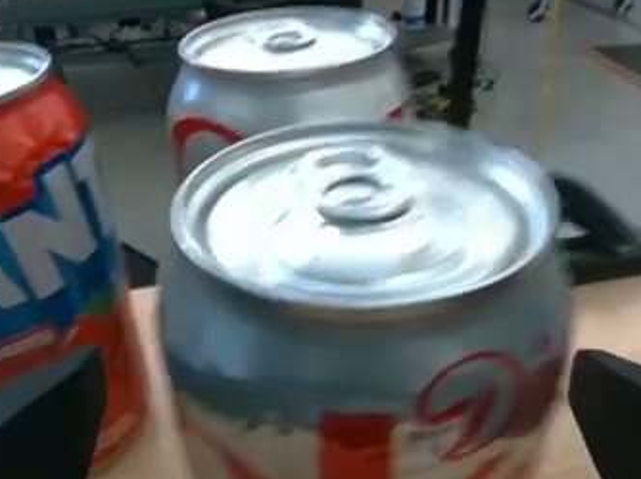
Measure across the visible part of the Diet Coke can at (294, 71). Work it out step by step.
Physical size ≈ 5.8 cm
Opposite edges: (168, 106), (392, 45)
Size in the image = sqrt((392 - 168)^2 + (106 - 45)^2) = 232 px
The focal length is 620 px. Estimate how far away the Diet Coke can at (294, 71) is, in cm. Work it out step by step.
Distance = focal length * physical size / size in the image = 620 * 5.8 / 232 = 15.5 cm
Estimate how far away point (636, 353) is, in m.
0.296
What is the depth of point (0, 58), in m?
0.157
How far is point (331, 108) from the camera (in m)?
0.143
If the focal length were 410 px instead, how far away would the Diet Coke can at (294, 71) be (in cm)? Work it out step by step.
Distance = focal length * physical size / size in the image = 410 * 5.8 / 232 = 10.2 cm
